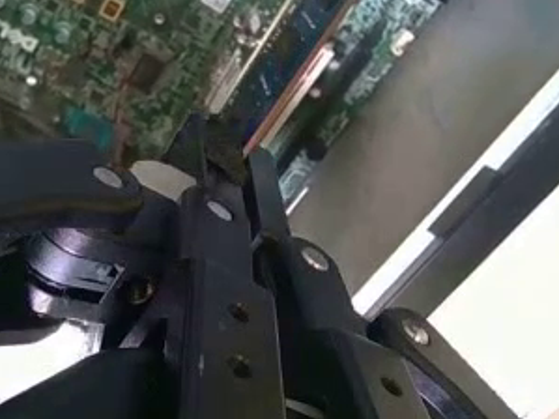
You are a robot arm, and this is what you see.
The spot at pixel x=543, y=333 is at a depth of fifty-four centimetres.
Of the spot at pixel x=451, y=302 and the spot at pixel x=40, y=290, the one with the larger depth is the spot at pixel x=451, y=302.
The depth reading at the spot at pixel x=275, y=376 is eight centimetres.
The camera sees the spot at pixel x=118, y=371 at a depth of eight centimetres.
